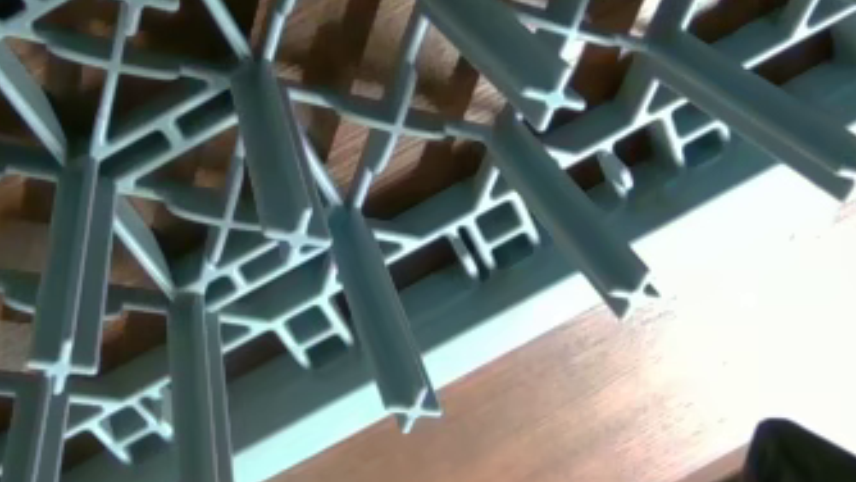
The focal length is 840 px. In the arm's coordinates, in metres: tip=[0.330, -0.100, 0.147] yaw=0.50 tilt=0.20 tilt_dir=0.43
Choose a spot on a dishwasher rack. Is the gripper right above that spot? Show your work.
Dishwasher rack: pixel (247, 134)
Going straight down, the gripper lands at: (256, 137)
Error right in the picture ≈ -0.002 m
Error up in the picture ≈ -0.005 m
Picture right, in the arm's axes = (cos(yaw), sin(yaw)) = (cos(0.50), sin(0.50)) = (0.878, 0.479)
Picture up, in the arm's axes = (-sin(yaw), cos(yaw)) = (-0.479, 0.878)
Move = error right * picture right + error up * picture up = -0.002 * (0.878, 0.479) + (-0.005) * (-0.479, 0.878) = (0.001, -0.005) m
Goal = tip + move = (0.330, -0.100) + (0.001, -0.005) = (0.331, -0.105) m
Length of the move = sqrt(0.001^2 + (-0.005)^2) = 0.005 m
Lined up (within 0.02 m)? 0.005 < 0.02, so yes
